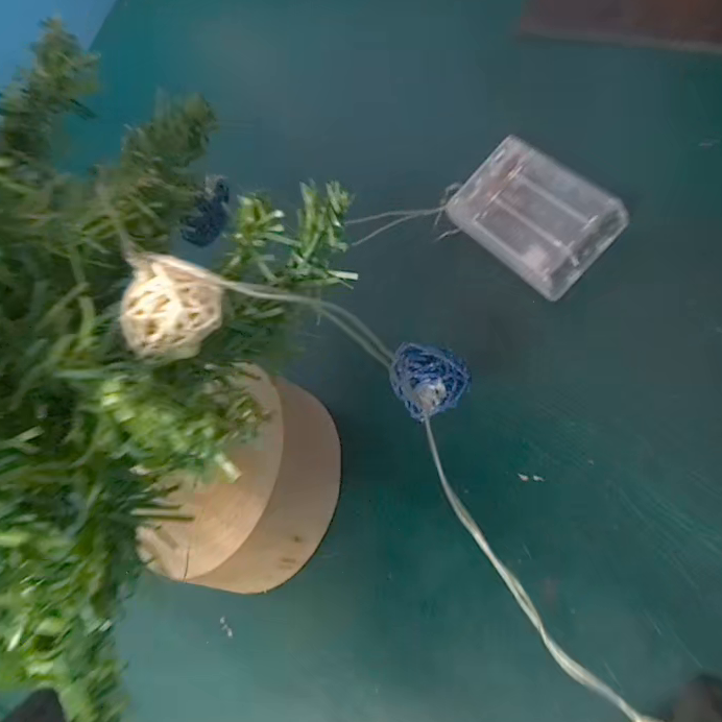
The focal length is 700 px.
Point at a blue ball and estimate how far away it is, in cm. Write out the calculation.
Location: (427, 372)
Endpoints: (405, 344), (451, 408)
Apparent span = sqrt((451 - 405)**2 + (408 - 344)**2) = 79 px
True span ~ 3.0 cm
Depth = focal length * true span / apparent span = 700 * 3.0 / 79 = 26.6 cm
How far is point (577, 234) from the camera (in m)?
0.326
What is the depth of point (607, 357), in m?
0.309
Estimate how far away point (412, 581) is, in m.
0.319
